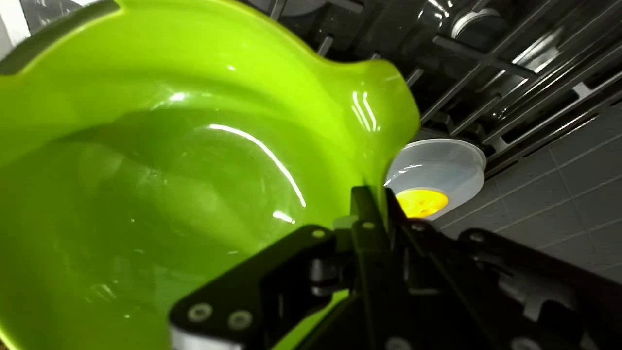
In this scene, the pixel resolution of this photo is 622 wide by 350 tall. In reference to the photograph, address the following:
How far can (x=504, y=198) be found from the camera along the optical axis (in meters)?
0.568

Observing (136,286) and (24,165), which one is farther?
(136,286)

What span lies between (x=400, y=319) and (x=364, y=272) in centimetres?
2.0

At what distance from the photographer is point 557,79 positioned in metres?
0.441

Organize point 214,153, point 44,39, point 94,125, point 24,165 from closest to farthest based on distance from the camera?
1. point 44,39
2. point 24,165
3. point 94,125
4. point 214,153

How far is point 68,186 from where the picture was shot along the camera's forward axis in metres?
0.196

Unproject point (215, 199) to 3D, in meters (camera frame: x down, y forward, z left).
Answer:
(0.016, 0.229, 0.061)

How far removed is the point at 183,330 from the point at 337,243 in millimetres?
60

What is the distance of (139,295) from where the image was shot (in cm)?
20.9

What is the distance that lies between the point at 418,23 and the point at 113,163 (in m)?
0.344

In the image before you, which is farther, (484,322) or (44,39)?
(44,39)

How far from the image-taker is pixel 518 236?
1.758 feet

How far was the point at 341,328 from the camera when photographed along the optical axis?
0.273 ft

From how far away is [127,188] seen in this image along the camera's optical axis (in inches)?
8.50

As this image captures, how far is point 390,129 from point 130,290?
17.3cm

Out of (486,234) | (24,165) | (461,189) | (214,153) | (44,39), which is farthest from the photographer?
(461,189)

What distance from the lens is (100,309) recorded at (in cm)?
19.5

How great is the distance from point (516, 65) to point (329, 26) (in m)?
0.232

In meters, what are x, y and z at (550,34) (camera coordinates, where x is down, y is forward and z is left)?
(-0.157, 0.397, -0.267)

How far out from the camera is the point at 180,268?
0.221 metres

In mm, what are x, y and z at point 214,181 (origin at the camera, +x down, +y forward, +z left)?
(4, 228, 62)

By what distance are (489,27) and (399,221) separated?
35.1cm

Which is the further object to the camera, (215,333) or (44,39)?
(44,39)
